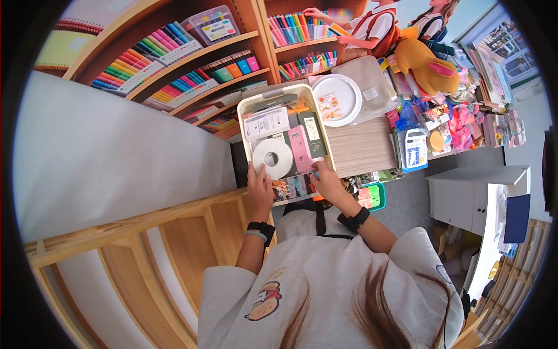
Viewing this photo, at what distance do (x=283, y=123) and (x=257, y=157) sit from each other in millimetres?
132

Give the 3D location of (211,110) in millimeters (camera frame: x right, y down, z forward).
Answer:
(-344, -283, 751)

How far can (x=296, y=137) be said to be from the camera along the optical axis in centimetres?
52.9

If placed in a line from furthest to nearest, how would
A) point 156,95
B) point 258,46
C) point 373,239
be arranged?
point 156,95, point 258,46, point 373,239

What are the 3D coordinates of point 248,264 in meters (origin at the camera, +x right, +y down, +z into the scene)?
(-0.088, 0.219, 0.373)

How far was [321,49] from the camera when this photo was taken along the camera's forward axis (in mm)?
462

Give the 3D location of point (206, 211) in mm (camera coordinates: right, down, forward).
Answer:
(-218, 110, 450)

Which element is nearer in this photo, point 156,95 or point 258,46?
point 258,46

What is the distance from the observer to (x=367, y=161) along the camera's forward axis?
60.0 centimetres

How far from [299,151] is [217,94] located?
0.409m

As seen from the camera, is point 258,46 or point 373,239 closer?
point 373,239

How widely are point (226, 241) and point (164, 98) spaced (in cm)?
66.5

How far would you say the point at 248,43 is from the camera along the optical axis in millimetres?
370

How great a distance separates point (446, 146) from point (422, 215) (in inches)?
43.18

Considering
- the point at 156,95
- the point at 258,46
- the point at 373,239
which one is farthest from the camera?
the point at 156,95

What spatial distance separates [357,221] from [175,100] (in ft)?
2.299

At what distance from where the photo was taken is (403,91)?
0.508 metres

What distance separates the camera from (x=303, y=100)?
59.7cm

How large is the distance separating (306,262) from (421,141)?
2.000 feet

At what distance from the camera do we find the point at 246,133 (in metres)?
0.548

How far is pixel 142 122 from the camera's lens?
1.546 feet

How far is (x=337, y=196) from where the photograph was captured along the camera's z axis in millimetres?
392
